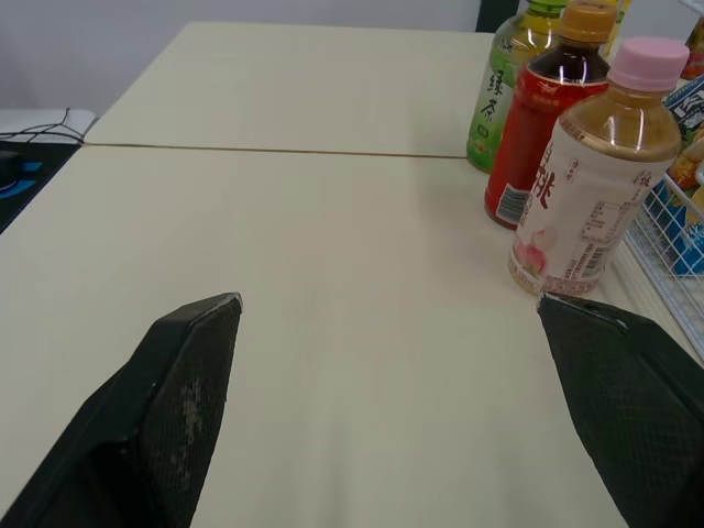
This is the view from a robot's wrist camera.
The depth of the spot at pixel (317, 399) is 237 millimeters.
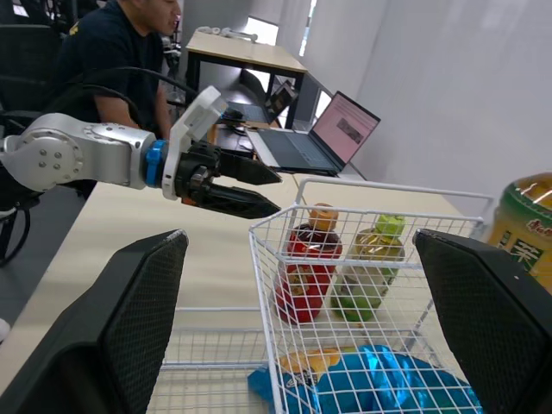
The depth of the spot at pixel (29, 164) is 299 millimeters.
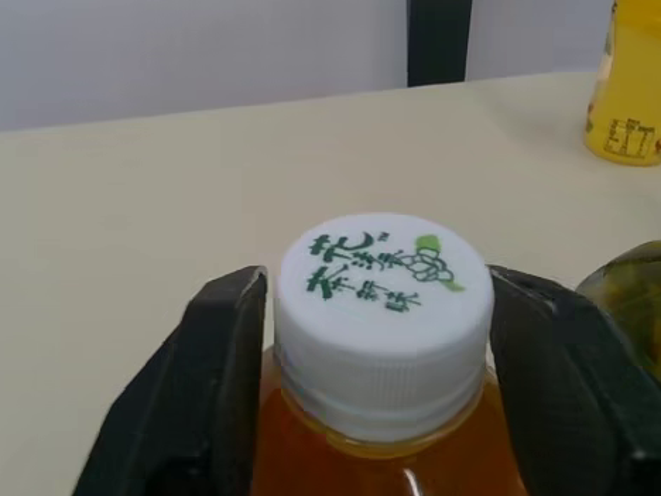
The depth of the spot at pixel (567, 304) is 82 millimeters.
